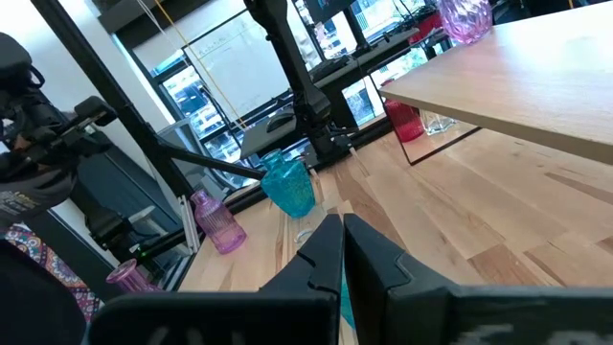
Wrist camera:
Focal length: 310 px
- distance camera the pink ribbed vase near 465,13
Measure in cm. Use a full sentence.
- The depth of the pink ribbed vase near 465,13 is 41.5 centimeters.
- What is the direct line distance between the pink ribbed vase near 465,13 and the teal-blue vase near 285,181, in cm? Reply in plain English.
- Straight-line distance, the pink ribbed vase near 465,13 to the teal-blue vase near 285,181: 37.0 centimeters.
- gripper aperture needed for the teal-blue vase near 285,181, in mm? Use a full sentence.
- The estimated width of the teal-blue vase near 285,181 is 87 millimeters.
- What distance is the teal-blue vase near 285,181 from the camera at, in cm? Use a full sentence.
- From the lens, the teal-blue vase near 285,181 is about 55.6 centimeters away.
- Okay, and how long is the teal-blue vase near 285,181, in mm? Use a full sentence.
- The length of the teal-blue vase near 285,181 is about 133 millimeters.
